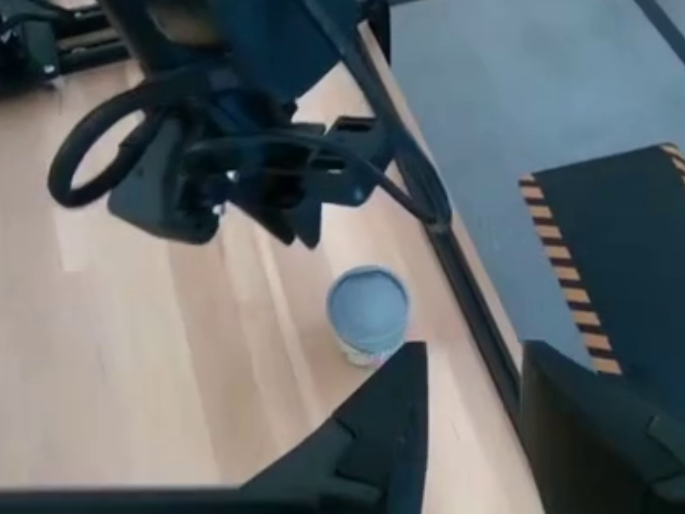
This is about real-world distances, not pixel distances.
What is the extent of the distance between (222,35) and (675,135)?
5.627 ft

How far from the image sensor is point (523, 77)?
168.8 centimetres

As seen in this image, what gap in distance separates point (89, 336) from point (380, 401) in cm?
51.4

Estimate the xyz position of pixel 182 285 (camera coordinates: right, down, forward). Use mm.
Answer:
(-146, 27, 550)

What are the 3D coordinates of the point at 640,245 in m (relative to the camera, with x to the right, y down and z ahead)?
(0.788, -0.032, 1.395)

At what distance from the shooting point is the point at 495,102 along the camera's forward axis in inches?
65.15

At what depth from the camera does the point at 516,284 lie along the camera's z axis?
139.8 centimetres

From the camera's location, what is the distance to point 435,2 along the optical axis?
1852mm

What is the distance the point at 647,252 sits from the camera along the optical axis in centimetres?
138.4

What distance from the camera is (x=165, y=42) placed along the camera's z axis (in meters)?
0.267

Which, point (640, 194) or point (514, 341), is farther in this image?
point (640, 194)

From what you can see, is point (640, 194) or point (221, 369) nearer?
point (221, 369)

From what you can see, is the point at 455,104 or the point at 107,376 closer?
the point at 107,376

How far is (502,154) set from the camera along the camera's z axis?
1569 millimetres

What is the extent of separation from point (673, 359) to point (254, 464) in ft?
3.856

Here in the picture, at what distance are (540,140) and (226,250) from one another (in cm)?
127.3

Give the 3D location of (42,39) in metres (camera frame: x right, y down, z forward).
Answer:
(-0.318, -0.233, 0.661)

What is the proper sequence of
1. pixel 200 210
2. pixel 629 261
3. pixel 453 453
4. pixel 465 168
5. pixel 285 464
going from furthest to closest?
1. pixel 465 168
2. pixel 629 261
3. pixel 453 453
4. pixel 200 210
5. pixel 285 464

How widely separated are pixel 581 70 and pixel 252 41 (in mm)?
1727

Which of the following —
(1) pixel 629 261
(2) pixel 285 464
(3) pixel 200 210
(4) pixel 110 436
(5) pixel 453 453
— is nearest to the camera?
(2) pixel 285 464

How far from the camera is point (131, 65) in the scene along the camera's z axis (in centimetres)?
67.7

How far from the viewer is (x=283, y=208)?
1.087 feet

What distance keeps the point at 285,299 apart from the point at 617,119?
1.451m
